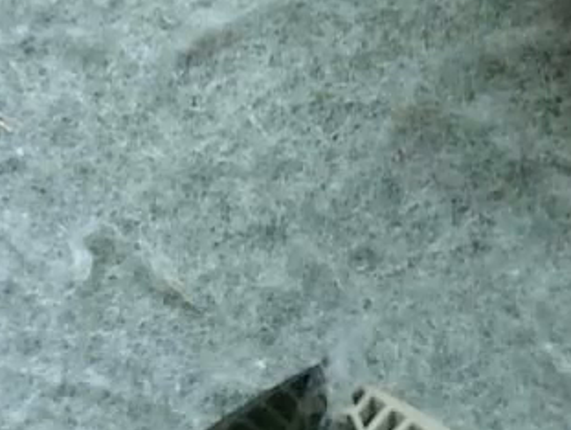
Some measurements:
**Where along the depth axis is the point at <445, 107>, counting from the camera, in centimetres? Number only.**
13.5

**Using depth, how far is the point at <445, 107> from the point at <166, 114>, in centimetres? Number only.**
4.7

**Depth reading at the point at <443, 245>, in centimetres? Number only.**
13.2

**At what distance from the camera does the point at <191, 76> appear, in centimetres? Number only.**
14.5

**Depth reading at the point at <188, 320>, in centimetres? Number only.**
13.9

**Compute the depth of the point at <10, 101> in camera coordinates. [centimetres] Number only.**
15.1

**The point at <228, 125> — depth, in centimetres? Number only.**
14.3

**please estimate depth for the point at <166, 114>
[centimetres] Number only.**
14.5

